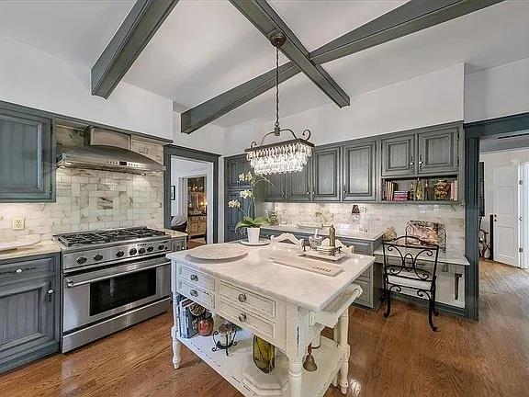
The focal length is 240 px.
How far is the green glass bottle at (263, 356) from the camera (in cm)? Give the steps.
Endpoints: (263, 339), (263, 372)
Real size: about 21.7 cm
Size in the image = 372 - 339 = 33 px
Distance = focal length * real size / size in the image = 240 * 21.7 / 33 = 157.8 cm
